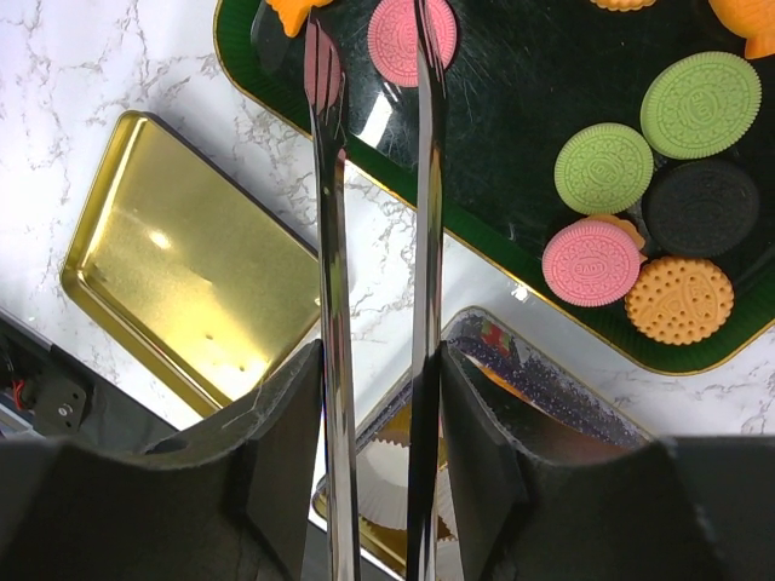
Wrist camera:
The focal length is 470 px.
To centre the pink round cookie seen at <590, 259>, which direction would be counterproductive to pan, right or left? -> Left.
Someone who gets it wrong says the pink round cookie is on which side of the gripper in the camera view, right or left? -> Left.
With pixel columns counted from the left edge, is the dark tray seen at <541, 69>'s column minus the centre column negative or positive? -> Positive.
